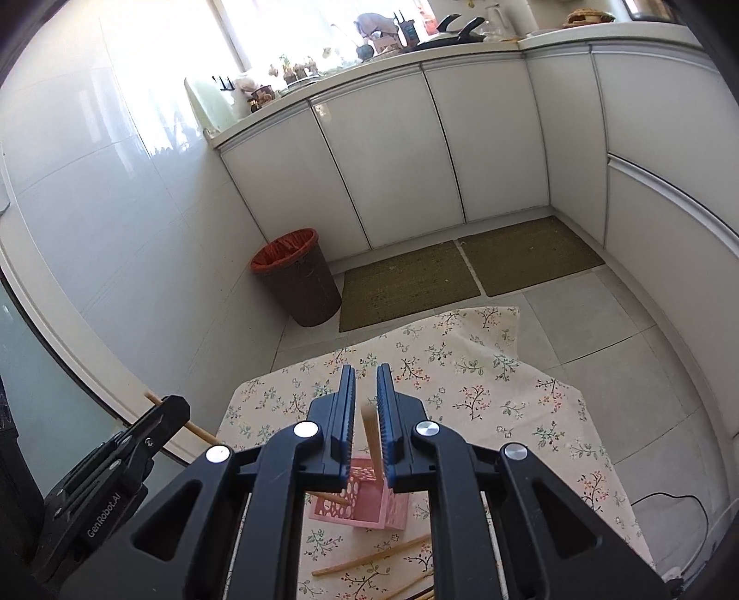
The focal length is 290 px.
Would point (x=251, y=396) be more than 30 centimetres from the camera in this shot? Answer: Yes
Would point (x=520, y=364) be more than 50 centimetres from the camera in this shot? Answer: No
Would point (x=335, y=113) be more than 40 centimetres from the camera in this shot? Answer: Yes
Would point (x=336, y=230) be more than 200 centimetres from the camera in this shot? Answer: No
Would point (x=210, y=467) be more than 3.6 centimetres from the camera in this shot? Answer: Yes
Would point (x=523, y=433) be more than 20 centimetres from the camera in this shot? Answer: Yes
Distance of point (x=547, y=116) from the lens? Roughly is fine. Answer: 68 centimetres
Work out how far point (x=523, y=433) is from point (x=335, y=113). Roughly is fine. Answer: 99 centimetres
